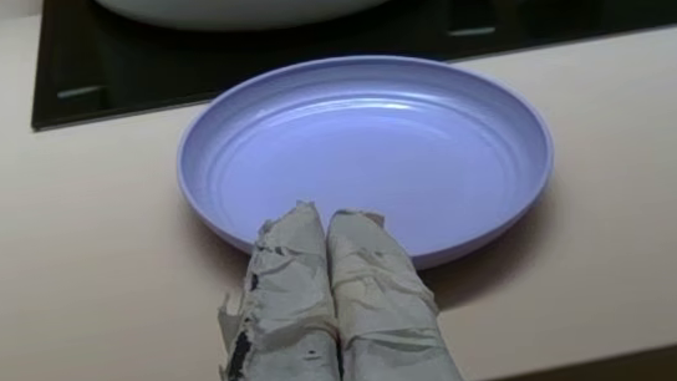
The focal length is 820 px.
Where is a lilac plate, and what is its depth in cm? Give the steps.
Position in the image: (386, 135)
Edge pixels: (182, 138), (546, 177)
Size in the image = sqrt((546 - 182)**2 + (177 - 138)**2) = 366 px
Physical size ~ 19.2 cm
Depth = focal length * physical size / size in the image = 820 * 19.2 / 366 = 43.0 cm
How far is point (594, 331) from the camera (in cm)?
35.4
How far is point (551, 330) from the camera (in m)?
0.356
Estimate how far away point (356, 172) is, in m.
0.445
